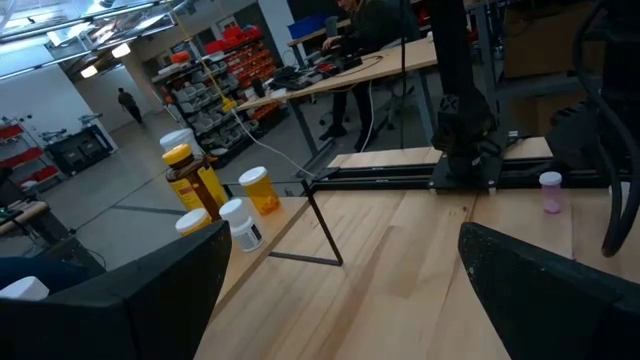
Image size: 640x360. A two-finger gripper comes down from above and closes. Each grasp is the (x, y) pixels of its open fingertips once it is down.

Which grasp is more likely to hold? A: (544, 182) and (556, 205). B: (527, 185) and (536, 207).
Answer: A

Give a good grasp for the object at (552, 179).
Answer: [[533, 193], [570, 193]]

